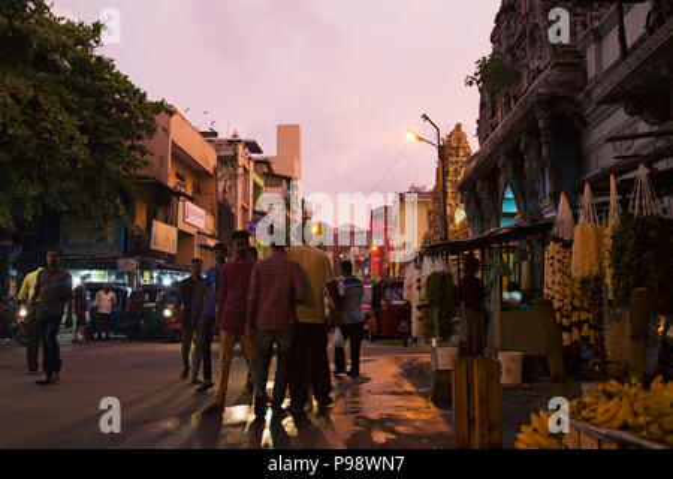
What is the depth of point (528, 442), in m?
3.445
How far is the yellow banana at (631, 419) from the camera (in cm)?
297.1
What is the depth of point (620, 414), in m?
3.037
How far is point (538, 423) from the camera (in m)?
3.531
